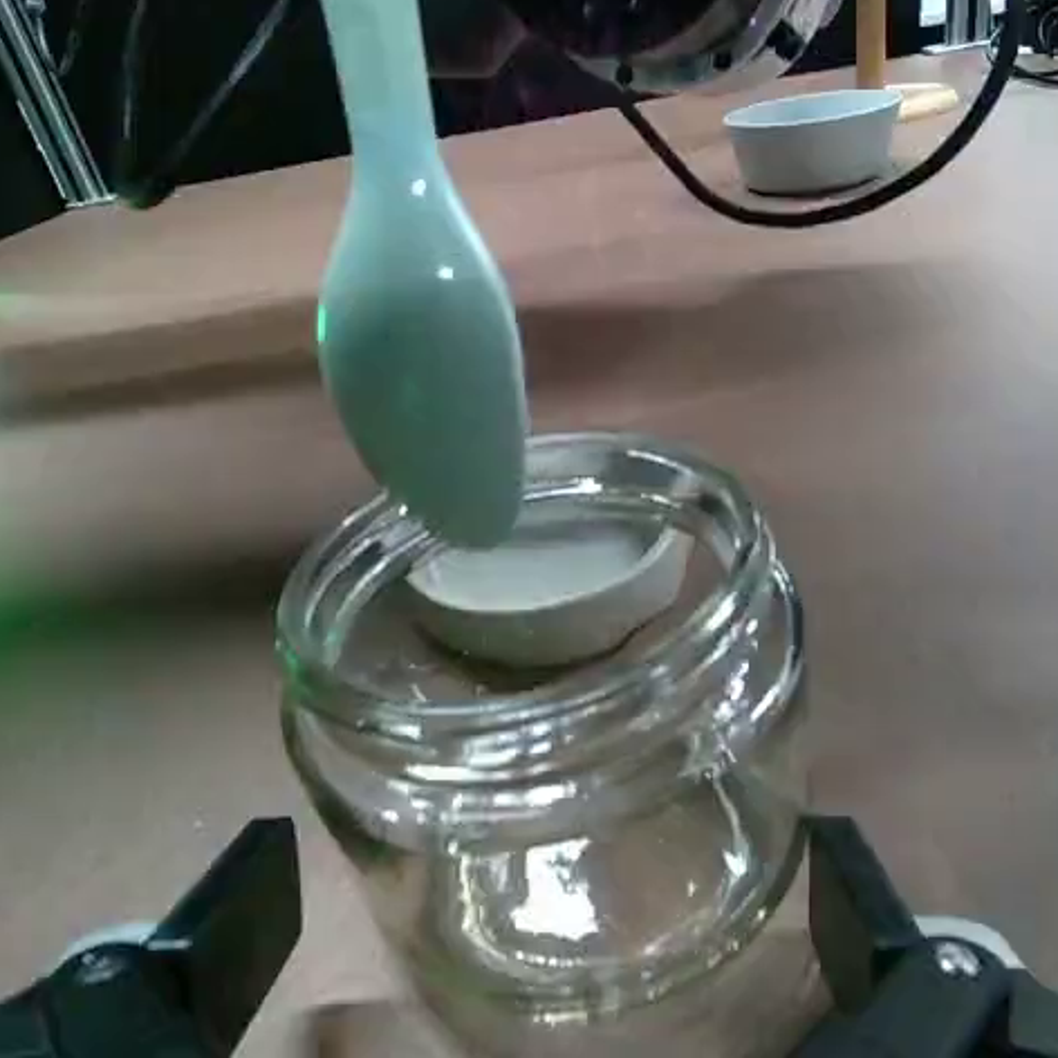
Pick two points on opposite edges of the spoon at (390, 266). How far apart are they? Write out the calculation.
Real size ≈ 3.0 cm
Opposite edges: (324, 272), (491, 257)
Apparent size = √((491 − 324)² + (272 − 257)²) = 168 px
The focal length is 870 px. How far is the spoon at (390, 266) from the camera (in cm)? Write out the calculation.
Depth = focal length × real size / apparent size = 870 × 3.0 / 168 = 15.5 cm
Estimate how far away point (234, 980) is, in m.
0.12
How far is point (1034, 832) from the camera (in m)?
0.15
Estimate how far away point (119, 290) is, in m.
0.66
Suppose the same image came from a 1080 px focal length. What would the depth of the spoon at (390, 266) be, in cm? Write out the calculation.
Depth = focal length × real size / apparent size = 1080 × 3.0 / 168 = 19.3 cm
